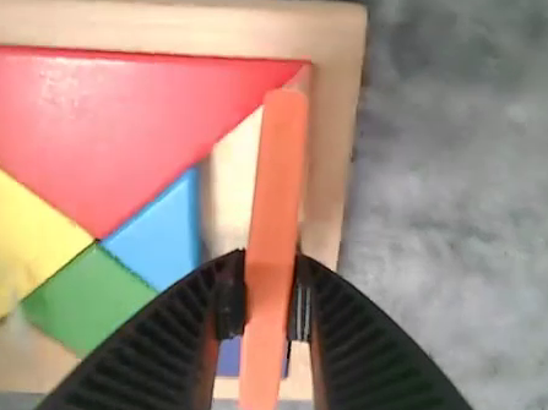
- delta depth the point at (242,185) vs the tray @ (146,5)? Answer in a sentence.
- The depth of the point at (242,185) exceeds that of the tray @ (146,5) by 0.031 metres.
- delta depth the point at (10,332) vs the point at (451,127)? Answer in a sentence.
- The depth of the point at (10,332) exceeds that of the point at (451,127) by 0.028 metres.
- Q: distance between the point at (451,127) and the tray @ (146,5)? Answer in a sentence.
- The direct distance between the point at (451,127) and the tray @ (146,5) works out to 0.075 metres.
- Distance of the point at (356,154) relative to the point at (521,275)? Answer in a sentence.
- The straight-line distance between the point at (521,275) and the point at (356,154) is 0.064 metres.
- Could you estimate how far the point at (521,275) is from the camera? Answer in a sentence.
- In this image, the depth of the point at (521,275) is roughly 0.158 metres.
